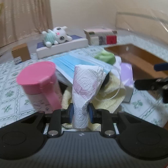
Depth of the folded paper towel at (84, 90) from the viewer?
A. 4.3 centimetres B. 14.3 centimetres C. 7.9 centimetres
B

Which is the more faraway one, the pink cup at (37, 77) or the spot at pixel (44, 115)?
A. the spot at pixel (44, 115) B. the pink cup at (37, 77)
B

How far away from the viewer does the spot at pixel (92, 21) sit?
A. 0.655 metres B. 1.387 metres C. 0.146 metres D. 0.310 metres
B

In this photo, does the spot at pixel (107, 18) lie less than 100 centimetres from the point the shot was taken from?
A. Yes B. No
B

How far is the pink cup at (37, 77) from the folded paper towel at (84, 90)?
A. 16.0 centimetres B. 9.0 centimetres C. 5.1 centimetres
B

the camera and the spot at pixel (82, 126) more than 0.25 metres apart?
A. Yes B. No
B

